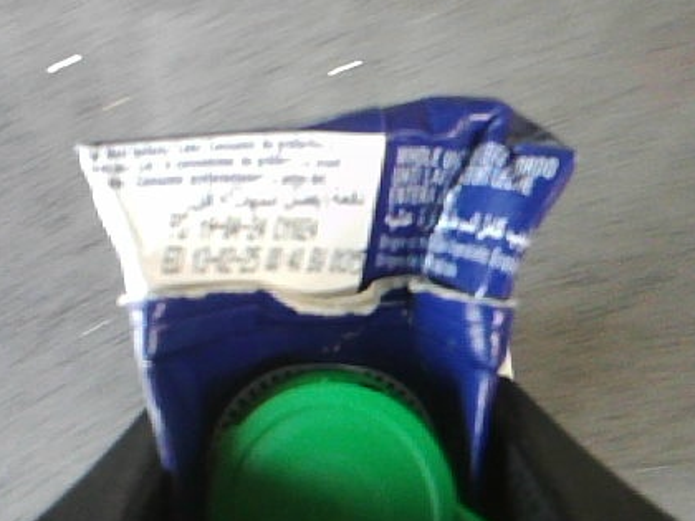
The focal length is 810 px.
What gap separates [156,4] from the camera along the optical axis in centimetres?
36.0

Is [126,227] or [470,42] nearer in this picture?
[126,227]

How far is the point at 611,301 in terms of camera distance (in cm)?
34.1

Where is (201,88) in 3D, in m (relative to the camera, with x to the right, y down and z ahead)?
(-0.064, -0.075, 0.351)

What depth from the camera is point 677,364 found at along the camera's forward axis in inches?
13.22

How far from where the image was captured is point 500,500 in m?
0.099

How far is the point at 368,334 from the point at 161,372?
2.5cm

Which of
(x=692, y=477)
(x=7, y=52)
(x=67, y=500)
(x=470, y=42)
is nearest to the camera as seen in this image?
(x=67, y=500)

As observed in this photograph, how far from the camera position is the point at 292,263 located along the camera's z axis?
9.6 cm

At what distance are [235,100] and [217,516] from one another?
0.282 meters

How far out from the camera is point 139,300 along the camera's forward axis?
0.092 meters

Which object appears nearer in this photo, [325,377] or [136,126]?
[325,377]

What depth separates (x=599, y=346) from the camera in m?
0.335

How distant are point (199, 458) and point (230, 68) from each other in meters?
0.282

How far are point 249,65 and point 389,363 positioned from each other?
27.8 centimetres

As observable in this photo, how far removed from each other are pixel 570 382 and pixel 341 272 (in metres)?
0.253

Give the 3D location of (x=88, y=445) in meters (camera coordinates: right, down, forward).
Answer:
(-0.096, 0.068, 0.305)

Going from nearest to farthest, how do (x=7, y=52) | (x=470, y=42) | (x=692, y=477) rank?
(x=692, y=477) → (x=7, y=52) → (x=470, y=42)

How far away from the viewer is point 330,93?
35.8 cm

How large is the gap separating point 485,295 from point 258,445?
0.101 ft

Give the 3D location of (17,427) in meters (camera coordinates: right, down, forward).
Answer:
(-0.121, 0.061, 0.304)

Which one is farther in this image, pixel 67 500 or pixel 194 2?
pixel 194 2

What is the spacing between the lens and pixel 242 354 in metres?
0.098
